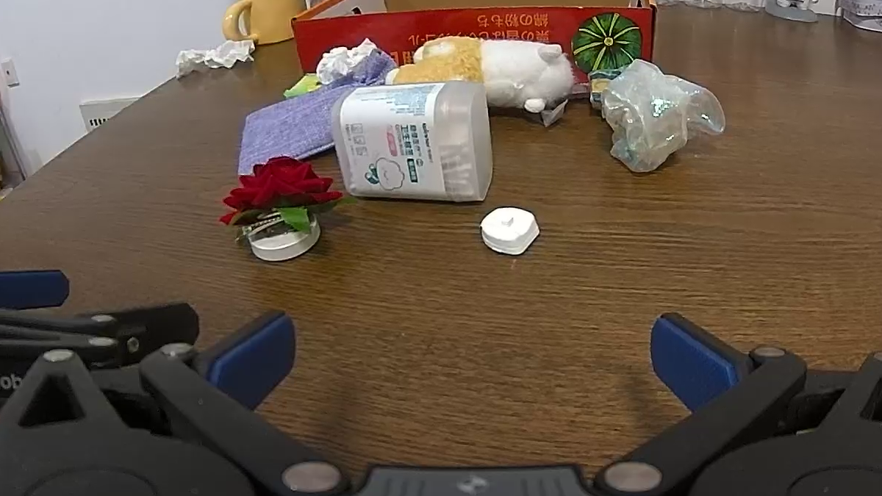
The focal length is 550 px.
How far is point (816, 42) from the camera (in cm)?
55.9
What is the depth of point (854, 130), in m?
0.359
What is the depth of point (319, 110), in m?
0.392
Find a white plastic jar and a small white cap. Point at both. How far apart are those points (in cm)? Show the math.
White plastic jar: at (415, 143), depth ≈ 29.7 cm
Small white cap: at (508, 231), depth ≈ 27.8 cm
Difference across the image ≈ 6.8 cm
Depth difference = 29.7 - 27.8 = 1.9 cm
Distance = sqrt(difference across the image^2 + depth difference^2) = sqrt(6.8^2 + 1.9^2) = 7.1 cm
